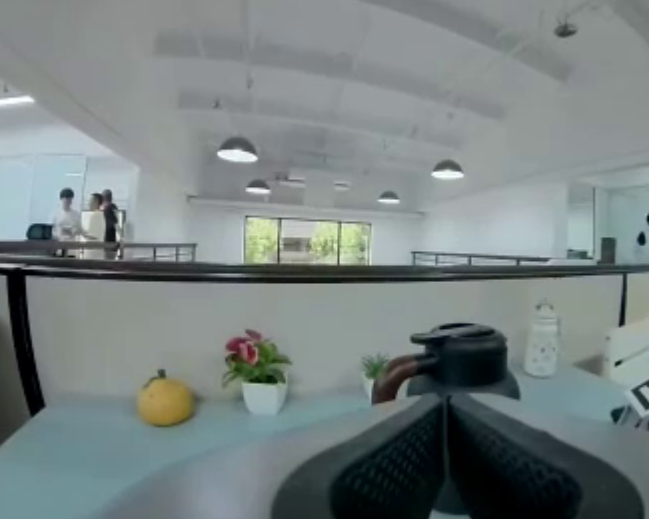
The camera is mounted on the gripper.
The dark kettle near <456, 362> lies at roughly 11in from the camera.
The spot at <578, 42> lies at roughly 85in from the camera.
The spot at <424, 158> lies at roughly 226in from the camera.
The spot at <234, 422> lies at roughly 21in from the camera.
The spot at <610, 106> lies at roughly 89in from the camera.
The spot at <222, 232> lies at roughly 242in from the camera.
